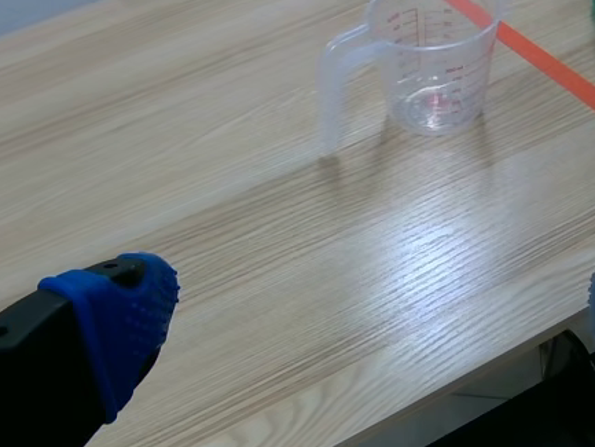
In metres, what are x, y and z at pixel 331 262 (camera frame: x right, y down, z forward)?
(0.023, 0.025, 0.351)

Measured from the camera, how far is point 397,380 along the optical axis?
11.43 inches

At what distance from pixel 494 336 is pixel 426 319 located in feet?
0.129

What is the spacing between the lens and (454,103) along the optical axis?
38.1 cm

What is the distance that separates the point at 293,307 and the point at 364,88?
217 millimetres

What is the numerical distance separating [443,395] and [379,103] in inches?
9.74

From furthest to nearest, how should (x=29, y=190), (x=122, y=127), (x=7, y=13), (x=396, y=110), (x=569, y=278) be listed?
(x=7, y=13) > (x=122, y=127) > (x=29, y=190) > (x=396, y=110) > (x=569, y=278)

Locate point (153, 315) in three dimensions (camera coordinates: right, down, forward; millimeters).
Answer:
(-27, 17, 103)

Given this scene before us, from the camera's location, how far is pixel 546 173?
14.28 inches

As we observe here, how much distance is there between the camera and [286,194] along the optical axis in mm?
398

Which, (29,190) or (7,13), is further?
(7,13)

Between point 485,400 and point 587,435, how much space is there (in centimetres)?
52.7

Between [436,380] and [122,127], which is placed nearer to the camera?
[436,380]

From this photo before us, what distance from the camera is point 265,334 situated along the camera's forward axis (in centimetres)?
32.6

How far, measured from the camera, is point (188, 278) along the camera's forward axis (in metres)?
0.365

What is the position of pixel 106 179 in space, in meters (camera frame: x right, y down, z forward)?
(-0.152, -0.035, 0.447)

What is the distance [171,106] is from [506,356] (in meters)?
0.354

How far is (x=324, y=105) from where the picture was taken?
1.282ft

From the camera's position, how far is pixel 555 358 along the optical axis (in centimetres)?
53.9

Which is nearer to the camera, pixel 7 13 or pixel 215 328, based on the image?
pixel 215 328

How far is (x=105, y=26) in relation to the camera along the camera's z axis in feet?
2.016

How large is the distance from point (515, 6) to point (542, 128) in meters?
0.173

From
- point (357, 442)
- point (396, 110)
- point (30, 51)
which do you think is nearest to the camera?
point (357, 442)
